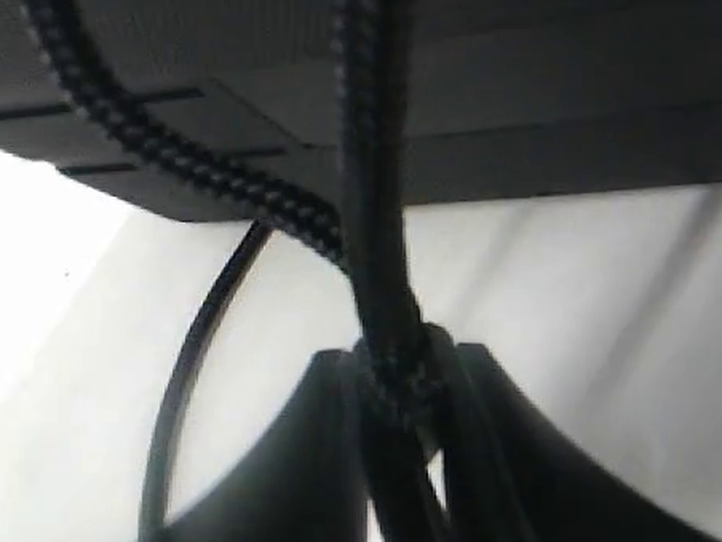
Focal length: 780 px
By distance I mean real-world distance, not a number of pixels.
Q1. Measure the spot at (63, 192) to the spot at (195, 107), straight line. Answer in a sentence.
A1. In the real scene, the spot at (63, 192) and the spot at (195, 107) are separated by 172 mm, point to point.

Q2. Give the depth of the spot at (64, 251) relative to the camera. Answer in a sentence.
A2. The spot at (64, 251) is at a depth of 311 mm.

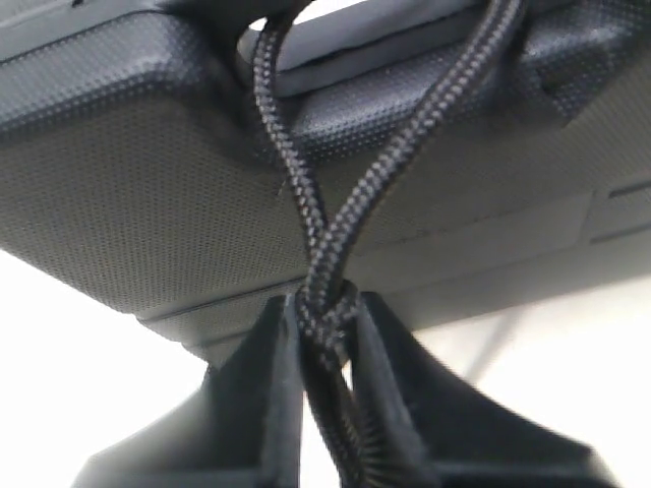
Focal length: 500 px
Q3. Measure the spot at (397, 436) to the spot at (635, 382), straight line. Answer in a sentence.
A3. In the real scene, the spot at (397, 436) and the spot at (635, 382) are separated by 229 mm, point to point.

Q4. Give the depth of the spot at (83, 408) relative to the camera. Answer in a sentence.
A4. The spot at (83, 408) is at a depth of 307 mm.

